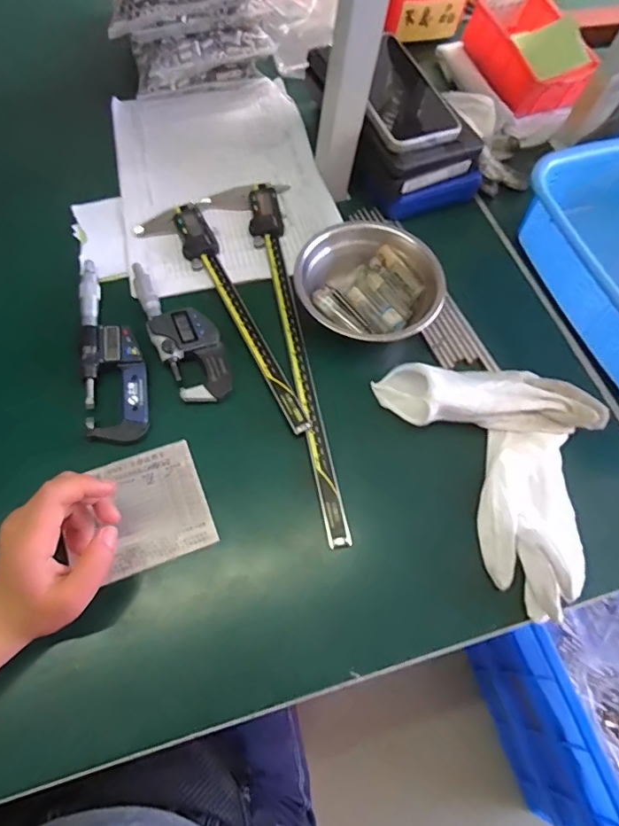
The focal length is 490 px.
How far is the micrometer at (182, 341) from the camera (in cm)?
45.3
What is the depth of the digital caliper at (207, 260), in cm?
46.5
